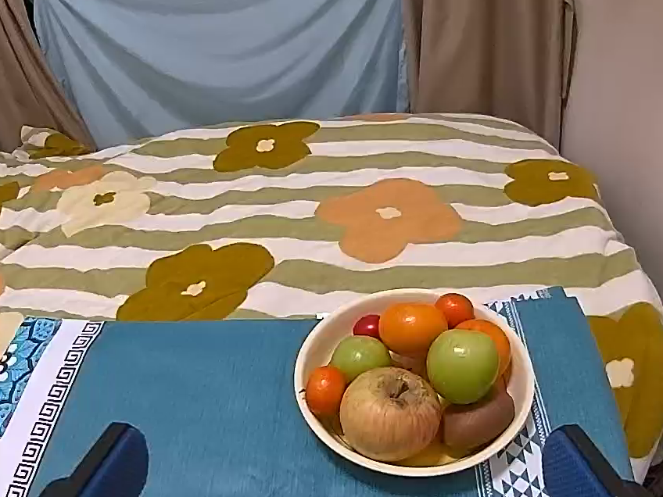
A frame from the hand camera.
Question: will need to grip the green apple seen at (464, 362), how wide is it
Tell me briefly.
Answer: About 2.1in.

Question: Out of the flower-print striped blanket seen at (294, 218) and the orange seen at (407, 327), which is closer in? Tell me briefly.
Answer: The orange is closest.

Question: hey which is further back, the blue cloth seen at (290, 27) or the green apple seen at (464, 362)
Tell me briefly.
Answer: The blue cloth, I'd say.

